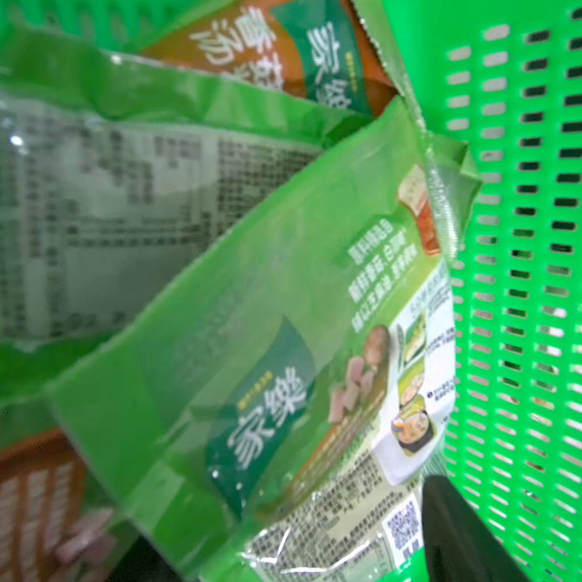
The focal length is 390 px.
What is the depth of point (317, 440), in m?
0.087
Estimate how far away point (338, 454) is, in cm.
9.6
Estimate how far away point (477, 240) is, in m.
0.150
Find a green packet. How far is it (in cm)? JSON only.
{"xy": [285, 361], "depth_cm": 8.0}
